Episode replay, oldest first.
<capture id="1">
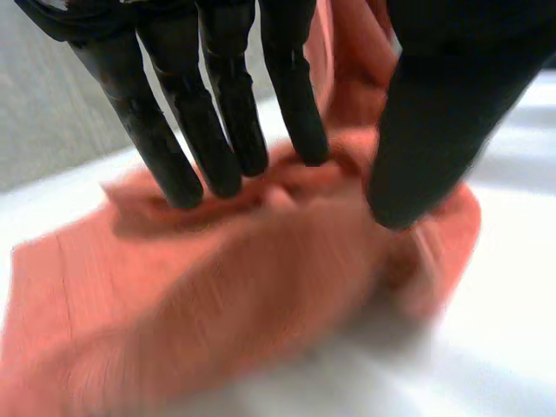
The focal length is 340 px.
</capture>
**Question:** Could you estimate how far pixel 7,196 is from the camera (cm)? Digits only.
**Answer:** 59.8

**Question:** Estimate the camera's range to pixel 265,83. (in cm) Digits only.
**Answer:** 89.6

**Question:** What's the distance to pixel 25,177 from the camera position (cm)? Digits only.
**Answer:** 63.8

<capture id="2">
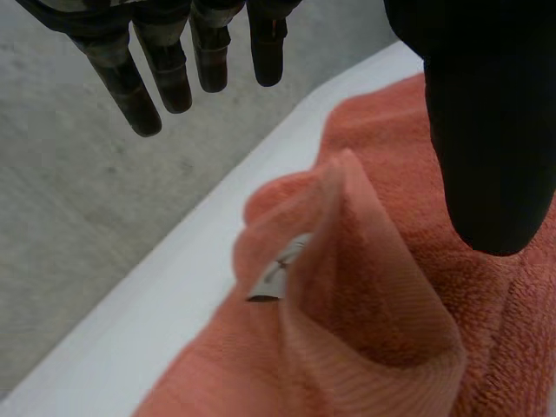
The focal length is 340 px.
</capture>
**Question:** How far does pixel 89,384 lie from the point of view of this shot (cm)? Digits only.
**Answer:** 33.5

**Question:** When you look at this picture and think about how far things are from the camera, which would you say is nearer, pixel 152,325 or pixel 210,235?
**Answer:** pixel 152,325

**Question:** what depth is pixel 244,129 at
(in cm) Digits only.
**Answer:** 76.7

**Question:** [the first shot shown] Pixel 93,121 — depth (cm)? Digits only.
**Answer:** 68.2

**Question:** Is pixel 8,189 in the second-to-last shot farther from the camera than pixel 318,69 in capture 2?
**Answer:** no

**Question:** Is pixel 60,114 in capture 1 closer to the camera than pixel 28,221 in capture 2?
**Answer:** no

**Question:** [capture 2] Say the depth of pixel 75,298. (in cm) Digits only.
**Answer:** 53.9

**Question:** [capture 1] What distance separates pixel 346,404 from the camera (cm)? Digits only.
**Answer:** 21.1

